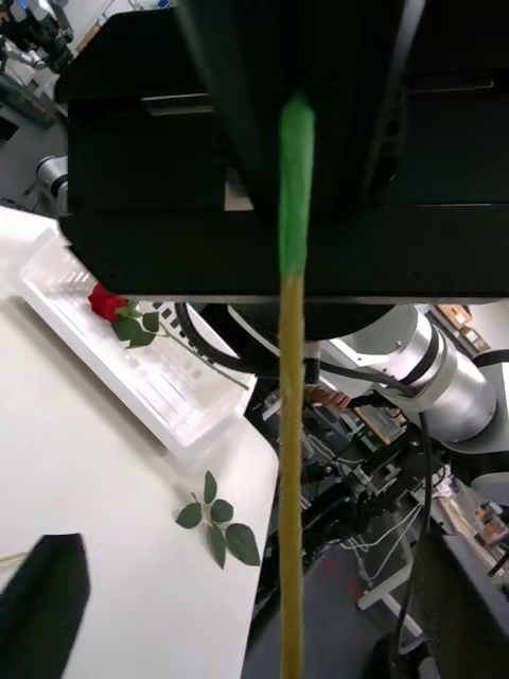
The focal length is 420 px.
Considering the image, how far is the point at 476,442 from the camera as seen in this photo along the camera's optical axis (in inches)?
15.32

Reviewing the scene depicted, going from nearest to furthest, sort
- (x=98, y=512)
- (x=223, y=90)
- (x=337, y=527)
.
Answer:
(x=223, y=90) → (x=98, y=512) → (x=337, y=527)

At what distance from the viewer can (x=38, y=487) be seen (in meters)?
0.386

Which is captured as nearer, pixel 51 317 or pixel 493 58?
pixel 493 58

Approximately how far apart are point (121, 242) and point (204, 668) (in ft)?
1.437

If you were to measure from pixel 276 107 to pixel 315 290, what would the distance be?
0.036 metres

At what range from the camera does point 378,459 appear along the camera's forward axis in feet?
3.118

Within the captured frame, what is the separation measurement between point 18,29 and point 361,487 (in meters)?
3.730

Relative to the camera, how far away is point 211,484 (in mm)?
571

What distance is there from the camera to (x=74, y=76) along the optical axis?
0.321ft

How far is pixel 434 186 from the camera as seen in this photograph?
86 millimetres

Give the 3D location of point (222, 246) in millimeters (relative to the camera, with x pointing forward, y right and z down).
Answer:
(93, -7, -21)

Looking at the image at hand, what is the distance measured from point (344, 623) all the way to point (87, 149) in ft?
8.602

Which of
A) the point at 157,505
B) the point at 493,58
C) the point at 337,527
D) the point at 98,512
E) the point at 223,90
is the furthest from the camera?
the point at 337,527

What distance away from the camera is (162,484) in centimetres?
53.4

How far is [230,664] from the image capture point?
0.410m

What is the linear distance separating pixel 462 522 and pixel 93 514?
2704 millimetres

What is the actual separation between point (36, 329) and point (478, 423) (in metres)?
0.542

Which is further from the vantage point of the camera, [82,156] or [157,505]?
[157,505]

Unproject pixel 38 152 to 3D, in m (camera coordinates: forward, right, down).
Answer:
(3.943, -2.044, -1.799)

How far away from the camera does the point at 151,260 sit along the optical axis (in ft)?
0.310

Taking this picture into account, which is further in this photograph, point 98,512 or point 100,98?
point 98,512

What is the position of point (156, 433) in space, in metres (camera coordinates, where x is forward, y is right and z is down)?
(0.564, -0.130, 0.127)
